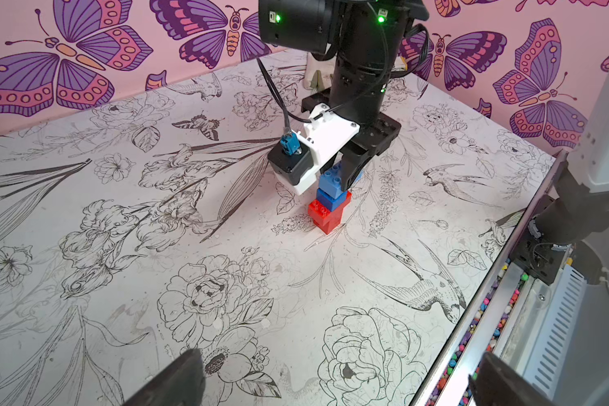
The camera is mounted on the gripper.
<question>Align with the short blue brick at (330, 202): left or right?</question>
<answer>The short blue brick at (330, 202) is positioned to the gripper's left.</answer>
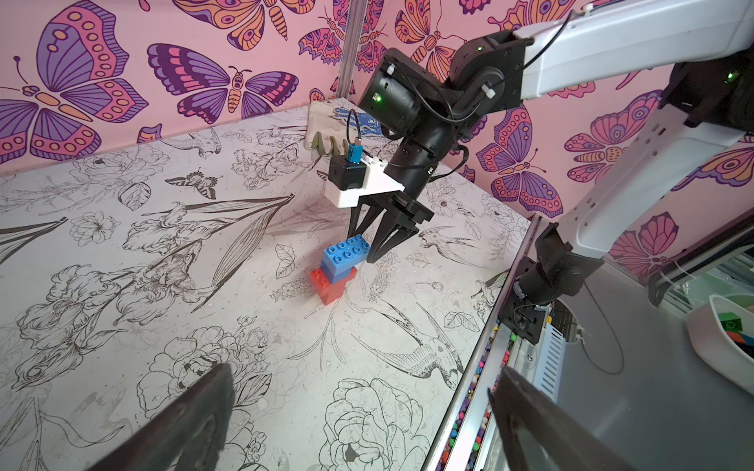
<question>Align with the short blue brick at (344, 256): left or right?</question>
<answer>The short blue brick at (344, 256) is positioned to the gripper's left.</answer>
